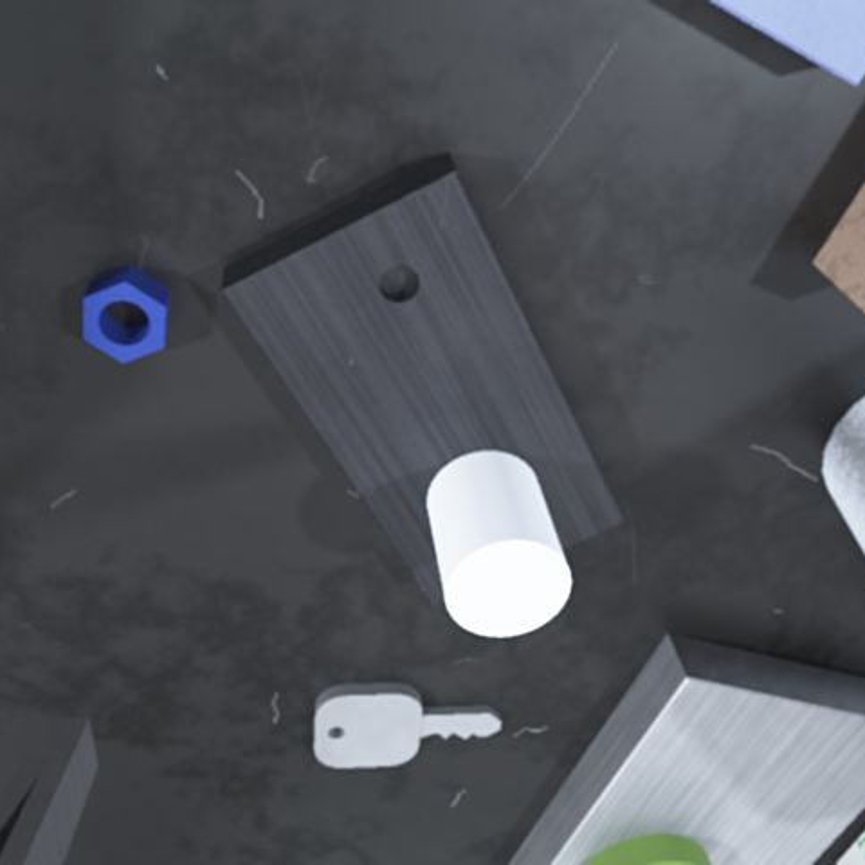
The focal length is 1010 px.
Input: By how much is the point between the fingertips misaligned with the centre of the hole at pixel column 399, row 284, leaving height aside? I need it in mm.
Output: 14
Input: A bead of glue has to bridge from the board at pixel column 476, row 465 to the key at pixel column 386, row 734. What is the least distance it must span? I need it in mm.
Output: 32
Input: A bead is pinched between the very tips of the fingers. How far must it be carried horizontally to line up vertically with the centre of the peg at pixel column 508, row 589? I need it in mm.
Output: 33
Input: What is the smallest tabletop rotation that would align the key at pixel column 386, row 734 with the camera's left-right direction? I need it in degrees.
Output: 5
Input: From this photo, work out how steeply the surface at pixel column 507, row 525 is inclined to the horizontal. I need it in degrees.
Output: 90
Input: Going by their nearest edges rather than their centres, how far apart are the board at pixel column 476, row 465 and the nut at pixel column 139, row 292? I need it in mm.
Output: 10
